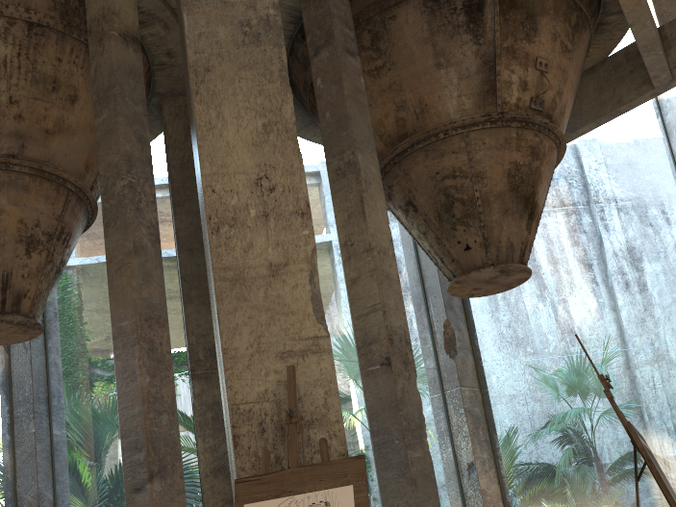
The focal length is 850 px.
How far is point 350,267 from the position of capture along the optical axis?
6.74 meters

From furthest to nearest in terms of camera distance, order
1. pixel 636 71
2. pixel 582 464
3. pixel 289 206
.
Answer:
pixel 582 464 → pixel 636 71 → pixel 289 206

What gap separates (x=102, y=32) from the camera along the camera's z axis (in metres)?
7.21

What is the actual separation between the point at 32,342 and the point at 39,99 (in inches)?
145

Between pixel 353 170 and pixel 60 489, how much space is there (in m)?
31.1

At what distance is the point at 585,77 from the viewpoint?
33.9ft

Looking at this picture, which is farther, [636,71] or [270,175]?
[636,71]

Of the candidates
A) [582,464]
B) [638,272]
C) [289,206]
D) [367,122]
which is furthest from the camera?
[638,272]

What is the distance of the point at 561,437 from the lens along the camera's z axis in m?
47.1

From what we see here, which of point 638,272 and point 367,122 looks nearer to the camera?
point 367,122

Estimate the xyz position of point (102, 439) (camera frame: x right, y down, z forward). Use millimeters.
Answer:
(-11018, 8623, 38240)

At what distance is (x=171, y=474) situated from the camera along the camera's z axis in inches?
231

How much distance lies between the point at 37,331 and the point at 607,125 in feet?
85.7

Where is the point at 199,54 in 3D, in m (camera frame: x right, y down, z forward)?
(-0.87, -1.23, 5.45)

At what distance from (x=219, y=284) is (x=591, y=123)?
6.60m

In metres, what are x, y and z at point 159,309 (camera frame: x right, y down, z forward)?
(-1.36, 0.42, 6.38)

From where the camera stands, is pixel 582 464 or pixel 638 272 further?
pixel 638 272

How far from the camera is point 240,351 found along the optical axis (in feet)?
15.4

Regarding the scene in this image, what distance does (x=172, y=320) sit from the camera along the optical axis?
47952 mm

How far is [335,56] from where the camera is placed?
24.1 ft

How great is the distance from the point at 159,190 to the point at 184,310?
1528 inches

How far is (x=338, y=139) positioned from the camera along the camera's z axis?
712 cm

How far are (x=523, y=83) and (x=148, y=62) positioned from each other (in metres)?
3.69
